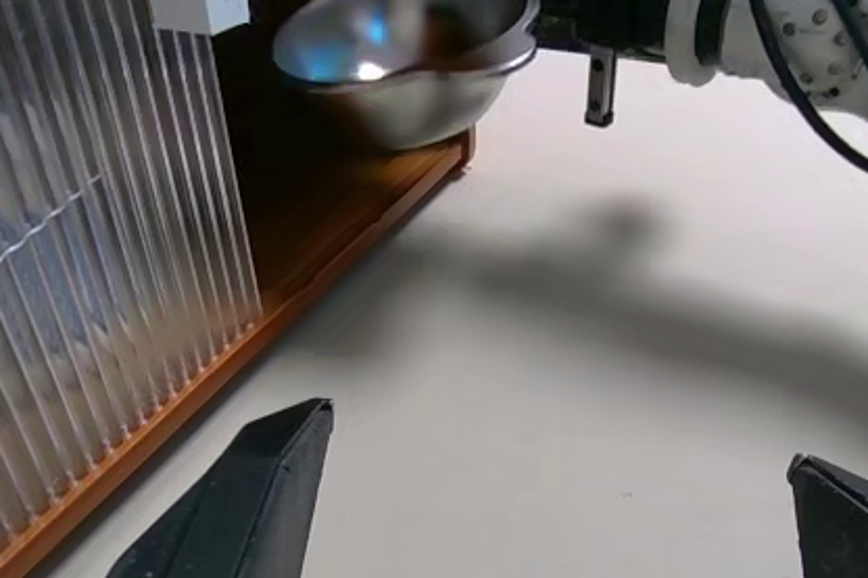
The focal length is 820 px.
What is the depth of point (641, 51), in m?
0.38
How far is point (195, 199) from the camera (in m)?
0.28
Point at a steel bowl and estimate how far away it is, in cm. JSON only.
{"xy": [374, 46], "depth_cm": 37.3}
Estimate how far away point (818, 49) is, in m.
0.32
